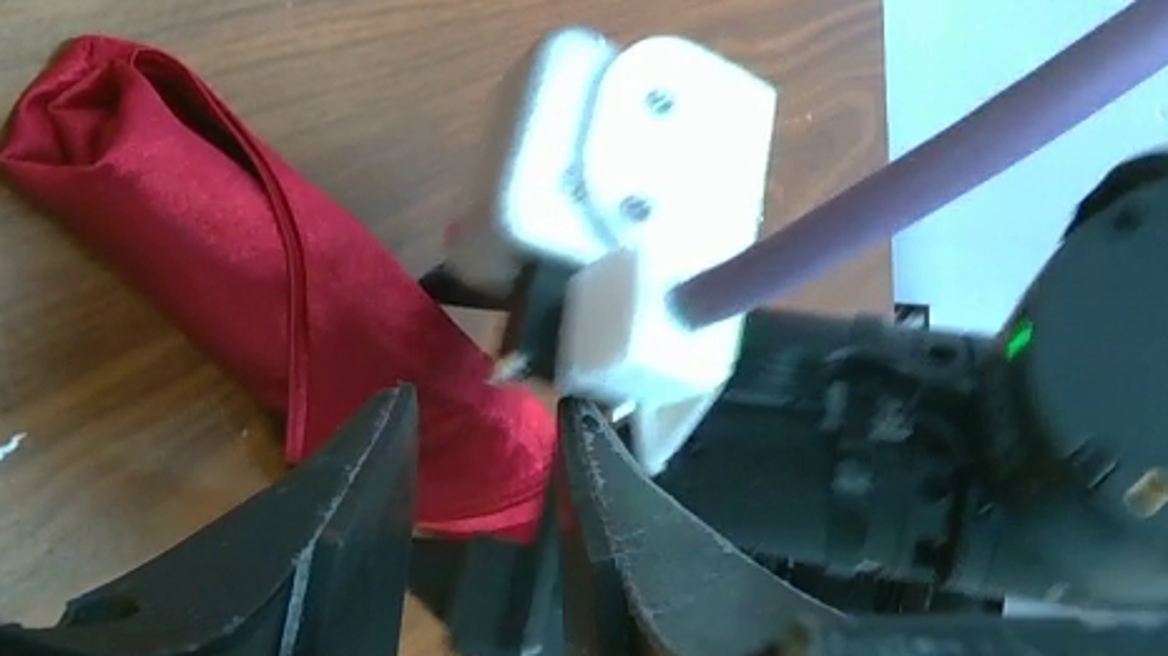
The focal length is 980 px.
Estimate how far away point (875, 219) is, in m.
0.126
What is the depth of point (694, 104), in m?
0.160
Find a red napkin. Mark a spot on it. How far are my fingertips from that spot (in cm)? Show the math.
Where the fingertips would meet: at (484, 411), depth ≈ 14.8 cm
Red napkin: at (124, 147), depth ≈ 21.1 cm
Forward = object depth - fingertip depth = 21.1 - 14.8 = 6.3 cm
Right of the fingertips ≈ -8.1 cm
Down from the fingertips ≈ -4.7 cm
Total distance = √(forward² + right² + down²) = √(6.3² + (-8.1)² + (-4.7)²) = 11.3 cm
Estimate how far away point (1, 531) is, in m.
0.229
